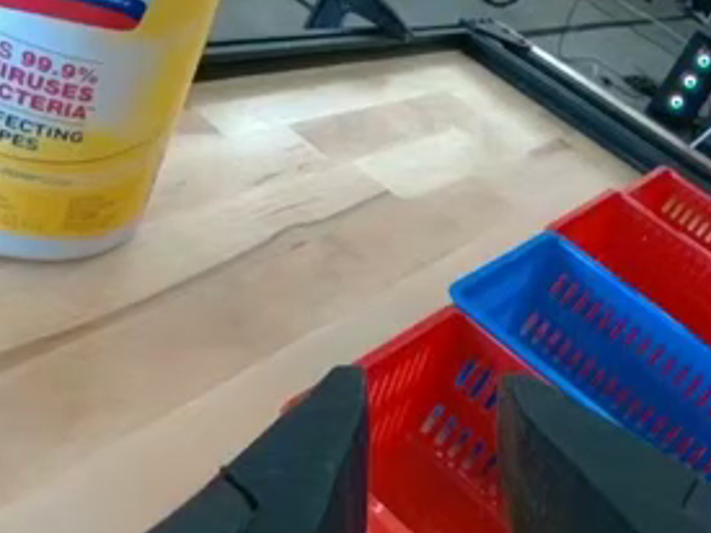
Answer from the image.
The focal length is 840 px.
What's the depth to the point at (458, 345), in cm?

It's about 33.2 cm away.

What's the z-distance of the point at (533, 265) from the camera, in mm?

I'd estimate 413 mm.

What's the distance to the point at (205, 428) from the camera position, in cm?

Close to 31.5 cm.

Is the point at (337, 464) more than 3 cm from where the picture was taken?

yes

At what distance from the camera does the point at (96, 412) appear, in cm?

The camera is 30.0 cm from the point at (96, 412).

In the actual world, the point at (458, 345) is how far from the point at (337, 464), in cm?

That's roughly 25.9 cm.

